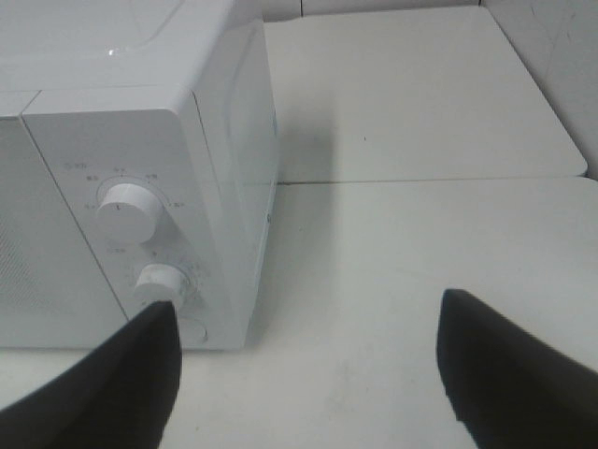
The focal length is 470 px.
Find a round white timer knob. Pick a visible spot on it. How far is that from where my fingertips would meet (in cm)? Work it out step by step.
Where the fingertips would meet: at (299, 329), depth ≈ 12.0 cm
Round white timer knob: at (129, 210), depth ≈ 28.9 cm
Forward = object depth − fingertip depth = 28.9 − 12.0 = 16.9 cm
Right of the fingertips ≈ -10.5 cm
Down from the fingertips ≈ -3.0 cm
Total distance = √(forward² + right² + down²) = √(16.9² + (-10.5)² + (-3.0)²) = 20.1 cm
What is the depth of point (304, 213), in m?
0.548
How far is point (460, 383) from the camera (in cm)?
10.7
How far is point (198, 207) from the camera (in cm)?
30.7
